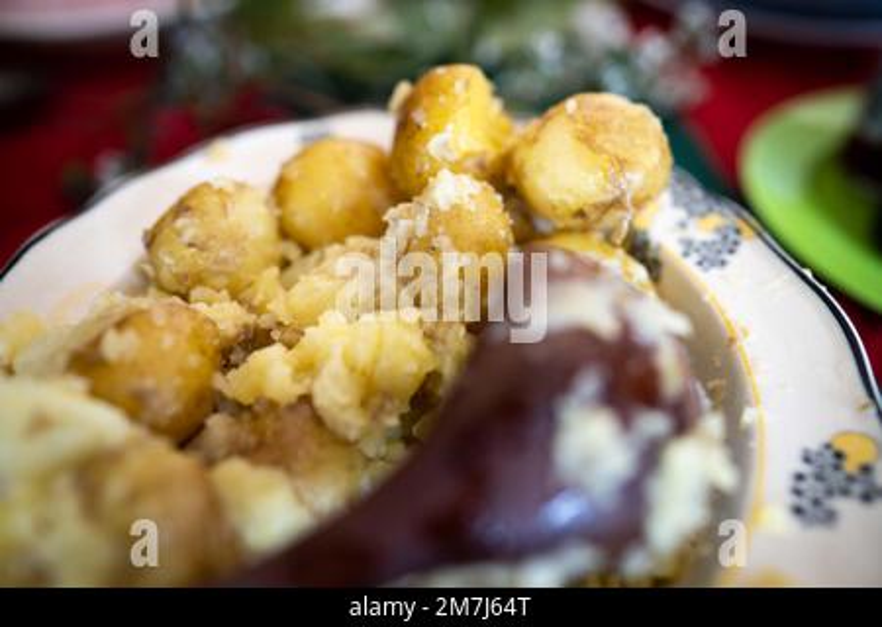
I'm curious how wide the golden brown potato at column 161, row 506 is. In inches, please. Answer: 1.6 in
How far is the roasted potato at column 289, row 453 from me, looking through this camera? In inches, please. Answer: 13.4 in
